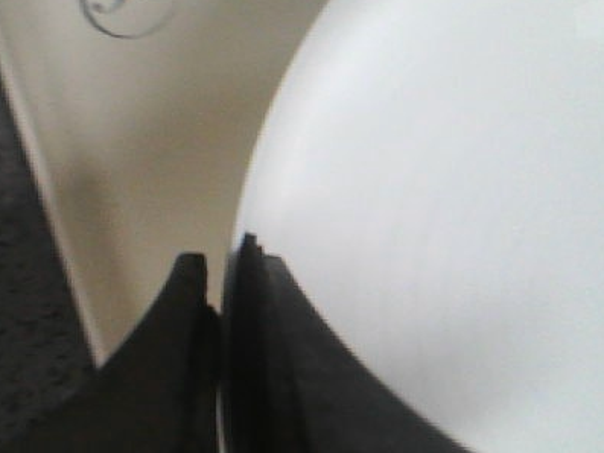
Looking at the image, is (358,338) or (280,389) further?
(358,338)

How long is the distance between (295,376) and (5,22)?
0.478 ft

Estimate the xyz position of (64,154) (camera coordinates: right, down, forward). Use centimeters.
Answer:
(-6.3, -1.9, 19.3)

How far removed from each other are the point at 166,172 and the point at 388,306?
0.07 meters

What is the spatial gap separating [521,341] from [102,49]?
0.428ft

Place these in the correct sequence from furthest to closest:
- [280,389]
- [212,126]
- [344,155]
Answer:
[212,126] > [344,155] > [280,389]

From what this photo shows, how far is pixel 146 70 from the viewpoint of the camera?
20.4 cm

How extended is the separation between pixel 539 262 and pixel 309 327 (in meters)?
0.10

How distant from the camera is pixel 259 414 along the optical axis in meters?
0.10

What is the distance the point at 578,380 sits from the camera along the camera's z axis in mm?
192

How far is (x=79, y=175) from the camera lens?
19.4 cm

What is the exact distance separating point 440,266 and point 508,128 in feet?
0.12

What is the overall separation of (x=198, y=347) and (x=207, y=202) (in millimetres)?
113

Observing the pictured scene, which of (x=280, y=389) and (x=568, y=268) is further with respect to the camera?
(x=568, y=268)

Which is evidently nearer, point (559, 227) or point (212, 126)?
point (559, 227)

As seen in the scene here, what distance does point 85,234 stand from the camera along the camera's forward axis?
19.2 cm

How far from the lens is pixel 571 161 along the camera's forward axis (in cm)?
18.2

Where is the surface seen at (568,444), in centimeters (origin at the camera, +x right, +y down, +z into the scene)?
(6.3, 5.1, 19.4)

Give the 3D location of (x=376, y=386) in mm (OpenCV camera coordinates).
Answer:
(8, 18, 88)

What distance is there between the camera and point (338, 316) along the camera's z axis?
166 millimetres

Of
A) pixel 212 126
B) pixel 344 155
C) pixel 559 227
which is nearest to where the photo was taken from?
pixel 344 155

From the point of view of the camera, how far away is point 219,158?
0.21m

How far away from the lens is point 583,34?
0.18 metres
